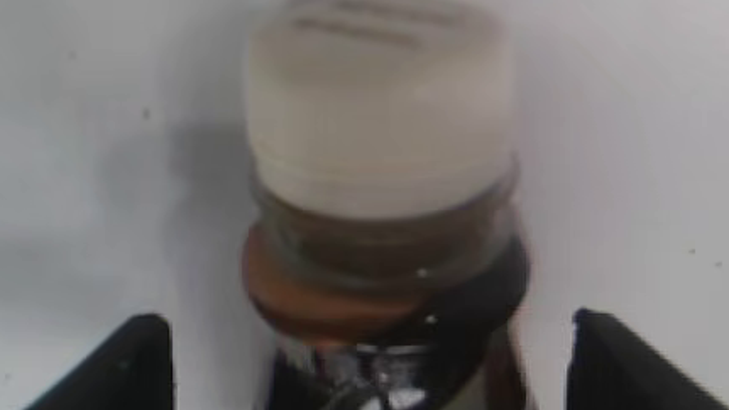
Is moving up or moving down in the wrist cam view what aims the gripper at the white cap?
up

